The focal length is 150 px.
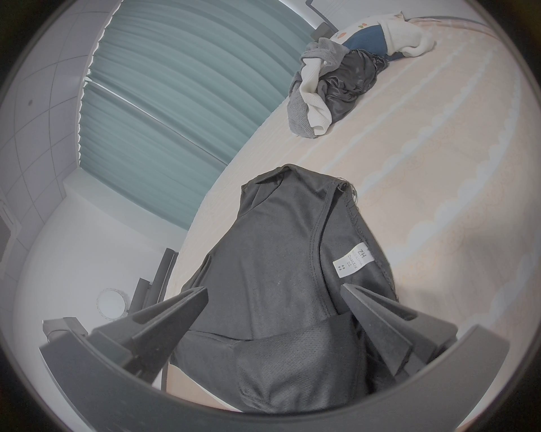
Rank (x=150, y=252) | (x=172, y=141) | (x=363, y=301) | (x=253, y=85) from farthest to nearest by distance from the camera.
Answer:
(x=150, y=252) > (x=172, y=141) > (x=253, y=85) > (x=363, y=301)

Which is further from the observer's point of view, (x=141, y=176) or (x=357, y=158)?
(x=141, y=176)

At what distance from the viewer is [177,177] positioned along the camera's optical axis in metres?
1.748

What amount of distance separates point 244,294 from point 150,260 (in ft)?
8.603

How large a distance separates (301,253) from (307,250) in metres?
0.010

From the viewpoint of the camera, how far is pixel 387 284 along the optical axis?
0.081 meters

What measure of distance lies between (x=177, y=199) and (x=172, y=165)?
589mm

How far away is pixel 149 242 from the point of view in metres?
1.997

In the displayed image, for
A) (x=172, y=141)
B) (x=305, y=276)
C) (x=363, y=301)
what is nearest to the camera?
(x=363, y=301)

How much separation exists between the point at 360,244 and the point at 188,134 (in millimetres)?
1874

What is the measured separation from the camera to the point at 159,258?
2.019 m

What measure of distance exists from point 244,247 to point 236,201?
0.808ft

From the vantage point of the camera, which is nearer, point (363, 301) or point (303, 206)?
point (363, 301)

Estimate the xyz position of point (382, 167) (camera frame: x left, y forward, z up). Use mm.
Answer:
(-121, 129, 53)

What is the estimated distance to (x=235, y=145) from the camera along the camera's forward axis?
1.527 m

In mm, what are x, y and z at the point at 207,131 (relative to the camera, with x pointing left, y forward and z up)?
(683, 1386, 932)

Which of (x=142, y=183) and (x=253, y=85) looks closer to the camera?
(x=253, y=85)

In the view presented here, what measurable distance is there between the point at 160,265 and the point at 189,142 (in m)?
1.883

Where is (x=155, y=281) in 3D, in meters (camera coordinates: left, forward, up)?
(1.714, 1.725, -0.979)

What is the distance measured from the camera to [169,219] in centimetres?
231.4

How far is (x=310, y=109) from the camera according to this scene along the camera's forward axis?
0.243m

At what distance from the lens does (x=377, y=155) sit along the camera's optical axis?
0.460ft

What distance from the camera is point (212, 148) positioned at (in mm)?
1528
